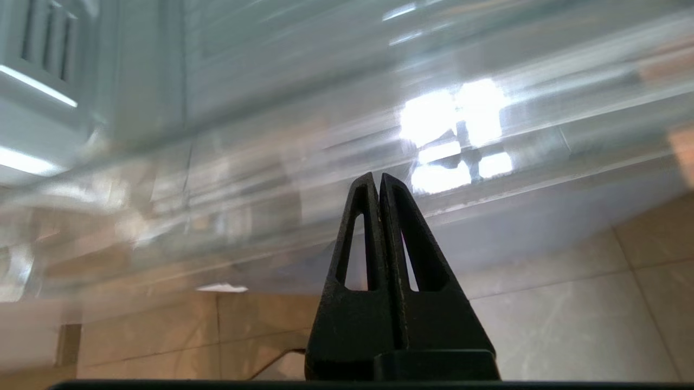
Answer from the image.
Query: Seen from the camera, which is farther off, the surface at column 44, row 365 or the surface at column 632, row 325?
Result: surface at column 44, row 365
Query: Which is nearer to us in this shot, the surface at column 531, row 353 or the surface at column 83, row 357?
Result: surface at column 531, row 353
Query: If I'm looking through this camera, how far away is the surface at column 224, row 325? [m]
Result: 1.146
